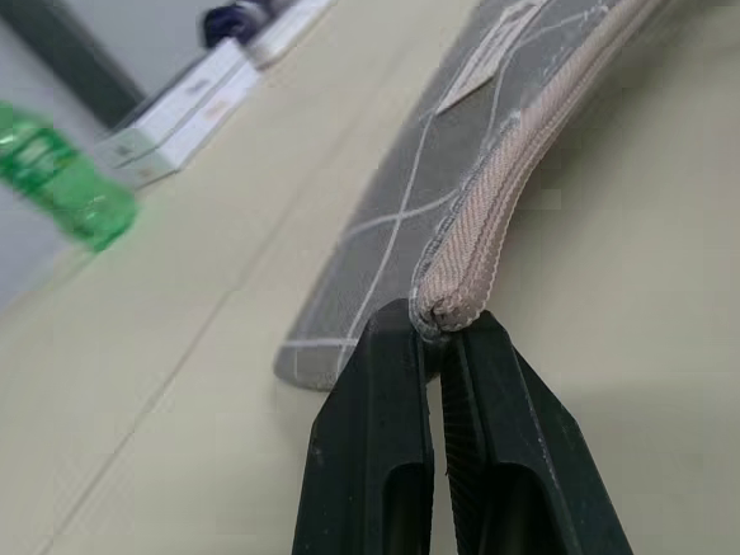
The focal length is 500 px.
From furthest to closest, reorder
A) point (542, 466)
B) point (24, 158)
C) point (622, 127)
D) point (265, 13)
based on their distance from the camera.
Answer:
1. point (265, 13)
2. point (24, 158)
3. point (622, 127)
4. point (542, 466)

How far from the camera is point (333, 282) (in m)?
0.178

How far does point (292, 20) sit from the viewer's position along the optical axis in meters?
0.578

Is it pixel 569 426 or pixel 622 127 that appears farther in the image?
pixel 622 127

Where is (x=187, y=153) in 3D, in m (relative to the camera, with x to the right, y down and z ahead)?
(-0.170, -0.116, 0.465)

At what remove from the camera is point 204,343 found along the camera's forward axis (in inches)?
8.68

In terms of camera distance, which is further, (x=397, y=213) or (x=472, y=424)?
(x=397, y=213)

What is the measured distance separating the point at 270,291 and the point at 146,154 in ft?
1.026

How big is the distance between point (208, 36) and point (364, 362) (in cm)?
56.4

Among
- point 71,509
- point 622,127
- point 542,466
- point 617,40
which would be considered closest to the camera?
point 542,466

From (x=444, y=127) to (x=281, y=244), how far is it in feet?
0.336

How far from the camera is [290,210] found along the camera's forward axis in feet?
0.873

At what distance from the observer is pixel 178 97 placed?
46.8cm

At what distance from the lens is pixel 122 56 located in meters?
0.792

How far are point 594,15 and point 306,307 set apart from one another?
12.7 cm

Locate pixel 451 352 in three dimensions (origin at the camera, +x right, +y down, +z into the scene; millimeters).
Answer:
(12, 11, 76)

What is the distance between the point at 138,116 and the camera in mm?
460

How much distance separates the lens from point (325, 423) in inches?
2.66

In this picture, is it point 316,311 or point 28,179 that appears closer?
point 316,311

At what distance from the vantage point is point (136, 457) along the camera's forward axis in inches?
7.47

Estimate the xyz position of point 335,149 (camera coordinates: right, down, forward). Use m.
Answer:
(-0.020, -0.074, 0.287)
